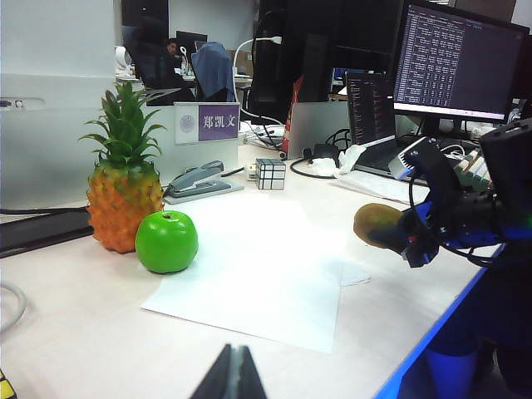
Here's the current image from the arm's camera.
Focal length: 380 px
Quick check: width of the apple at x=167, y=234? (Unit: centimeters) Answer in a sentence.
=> A grasp on the apple at x=167, y=234 requires a jaw opening of about 7.6 cm.
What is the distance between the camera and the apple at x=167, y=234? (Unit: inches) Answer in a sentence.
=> The distance between the lens and the apple at x=167, y=234 is 18.1 in.
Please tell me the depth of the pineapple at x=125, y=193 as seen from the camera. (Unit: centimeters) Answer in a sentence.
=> Seen from the camera, the pineapple at x=125, y=193 lies at a depth of 48.6 cm.
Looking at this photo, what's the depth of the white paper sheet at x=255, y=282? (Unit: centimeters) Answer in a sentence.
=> Relative to the camera, the white paper sheet at x=255, y=282 sits at a depth of 47.7 cm.
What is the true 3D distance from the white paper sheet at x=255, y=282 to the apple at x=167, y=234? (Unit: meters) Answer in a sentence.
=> Measured in 3D, the distance from the white paper sheet at x=255, y=282 to the apple at x=167, y=234 is 0.124 m.
